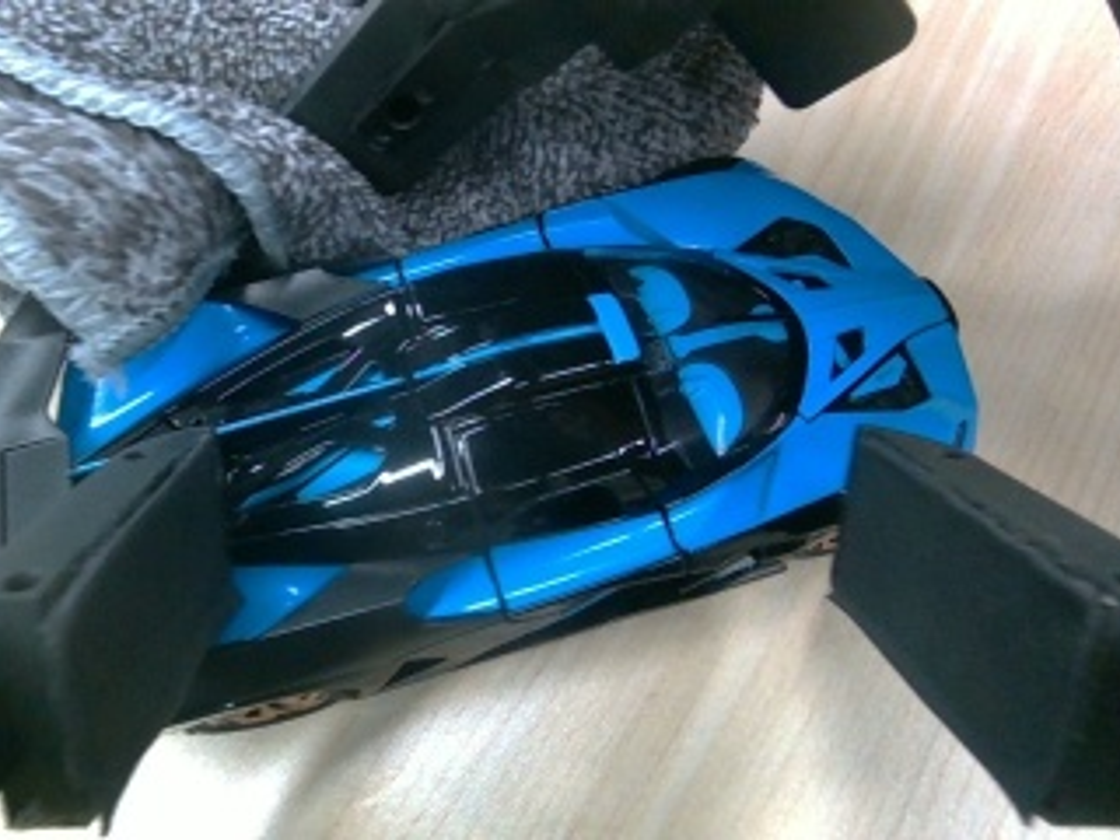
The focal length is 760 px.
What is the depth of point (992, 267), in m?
0.15
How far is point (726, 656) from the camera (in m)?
0.12
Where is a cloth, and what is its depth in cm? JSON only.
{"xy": [68, 131], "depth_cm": 10.1}
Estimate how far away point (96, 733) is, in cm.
6.2
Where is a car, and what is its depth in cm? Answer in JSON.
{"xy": [533, 414], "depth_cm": 10.0}
